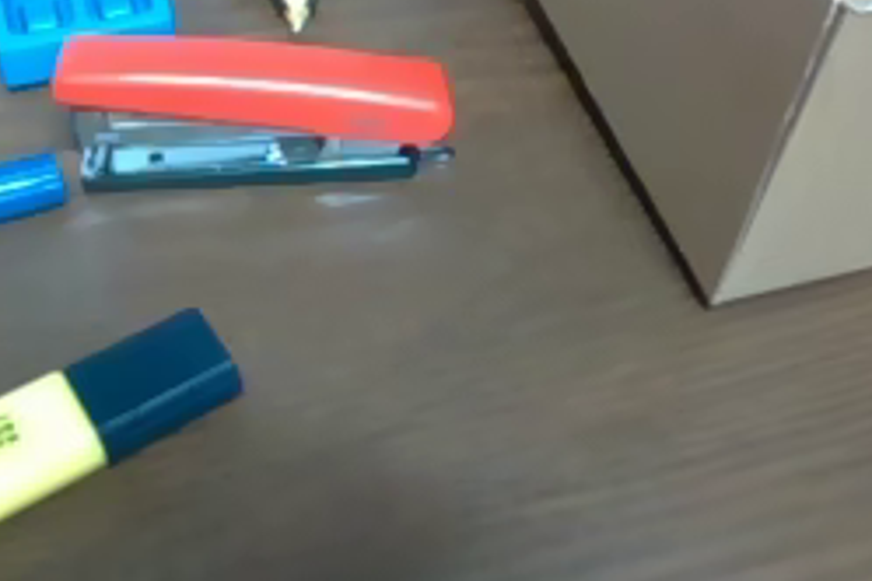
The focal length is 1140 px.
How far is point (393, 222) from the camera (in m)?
0.310
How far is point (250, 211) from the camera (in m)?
0.309
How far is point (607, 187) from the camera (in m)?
0.323
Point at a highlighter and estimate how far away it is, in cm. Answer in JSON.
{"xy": [1, 456], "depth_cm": 23.7}
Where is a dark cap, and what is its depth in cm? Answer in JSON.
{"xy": [155, 379], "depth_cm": 25.2}
